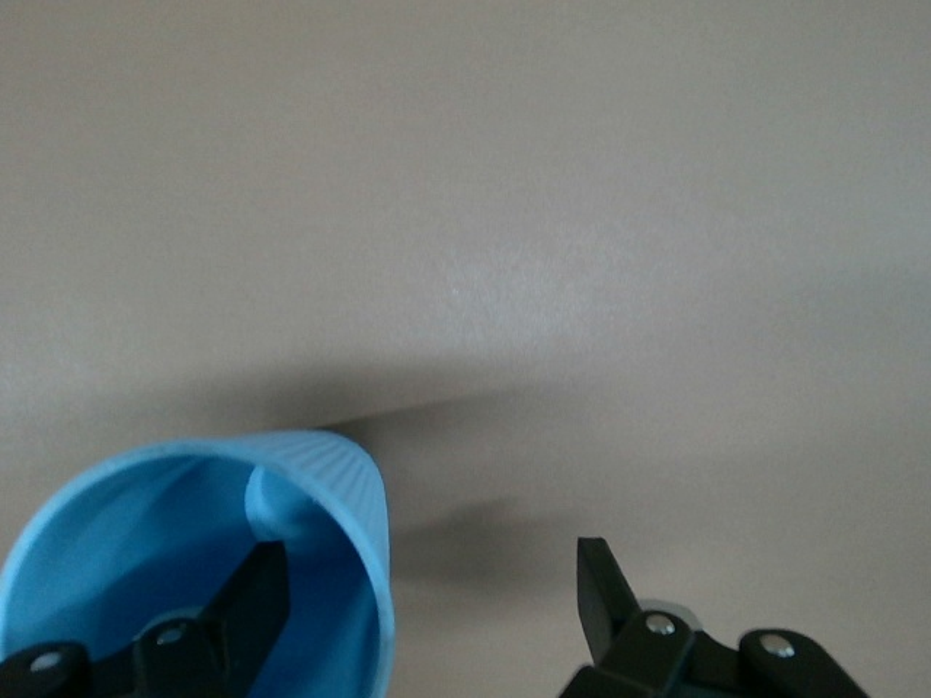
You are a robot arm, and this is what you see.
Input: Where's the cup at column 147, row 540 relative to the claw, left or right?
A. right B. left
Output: B
